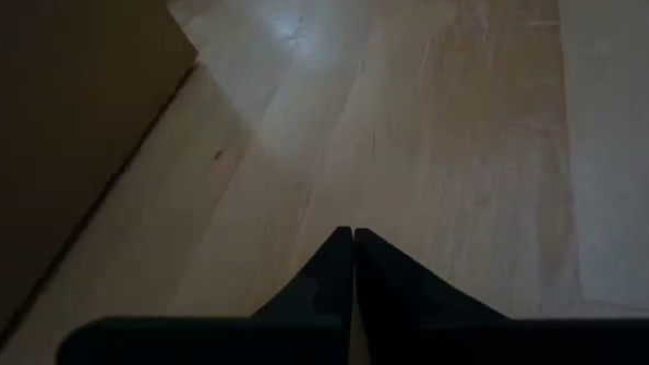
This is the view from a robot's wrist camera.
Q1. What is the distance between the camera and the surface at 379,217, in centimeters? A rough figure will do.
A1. 12

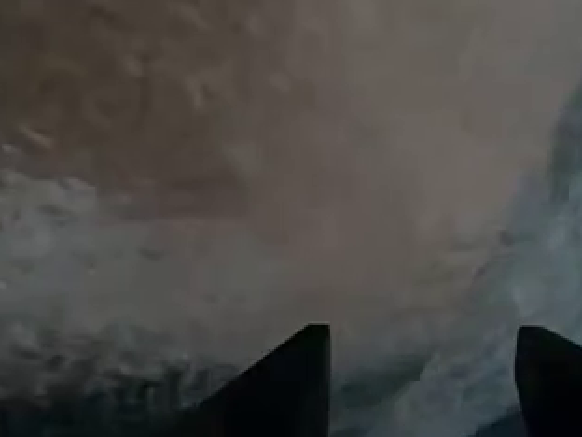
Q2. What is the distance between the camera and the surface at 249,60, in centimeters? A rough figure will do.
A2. 10

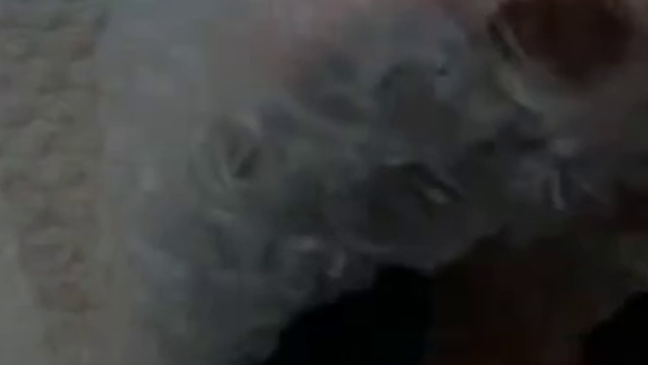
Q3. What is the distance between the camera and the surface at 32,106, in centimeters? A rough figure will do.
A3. 17

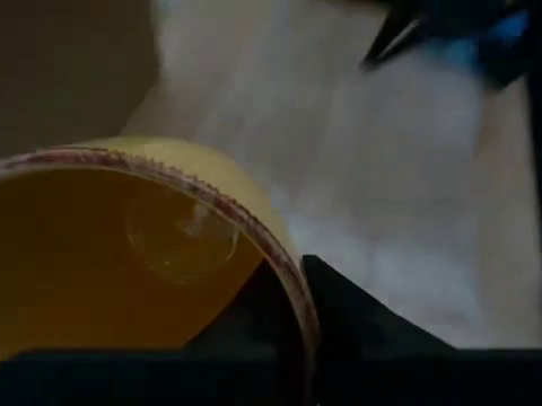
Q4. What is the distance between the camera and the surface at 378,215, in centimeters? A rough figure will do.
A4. 38

